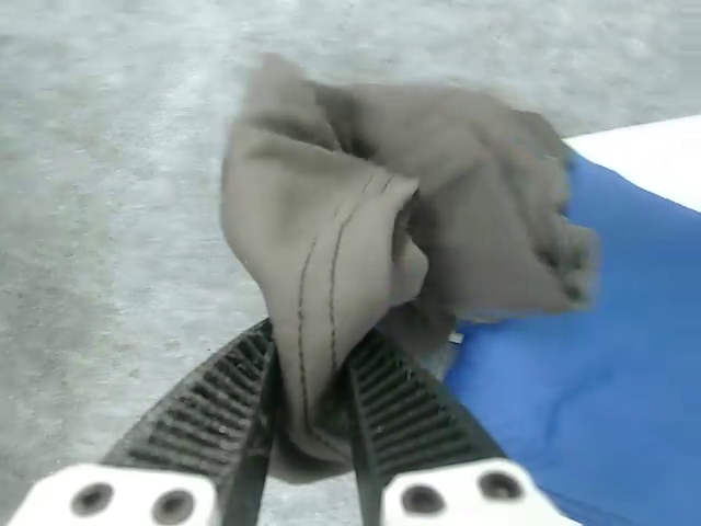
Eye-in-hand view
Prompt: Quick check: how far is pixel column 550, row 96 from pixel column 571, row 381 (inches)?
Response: 5.2 inches.

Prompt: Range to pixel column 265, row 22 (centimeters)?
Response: 23.2 centimeters.

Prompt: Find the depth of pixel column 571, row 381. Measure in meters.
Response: 0.221 meters.

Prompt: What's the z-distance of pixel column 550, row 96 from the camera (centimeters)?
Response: 23.4 centimeters.

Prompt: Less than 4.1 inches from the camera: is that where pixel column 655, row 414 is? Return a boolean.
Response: False

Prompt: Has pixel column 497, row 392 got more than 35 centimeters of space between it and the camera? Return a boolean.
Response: False

